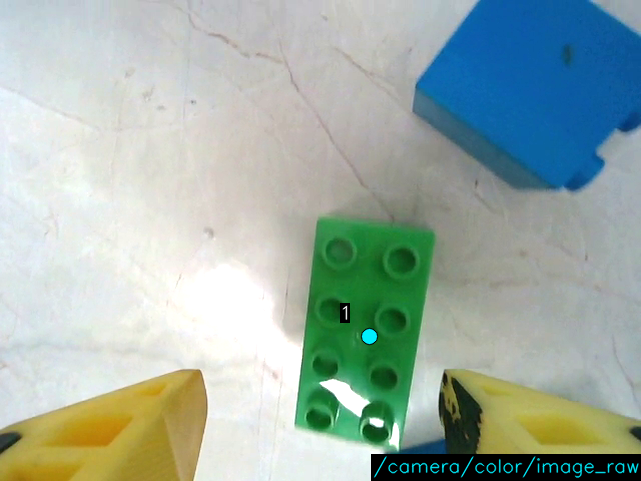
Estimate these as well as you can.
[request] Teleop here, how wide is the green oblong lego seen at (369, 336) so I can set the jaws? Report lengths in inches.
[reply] 1.2
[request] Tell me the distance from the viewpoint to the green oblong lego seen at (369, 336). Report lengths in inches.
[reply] 4.2
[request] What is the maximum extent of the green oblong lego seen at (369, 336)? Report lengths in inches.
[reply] 2.5
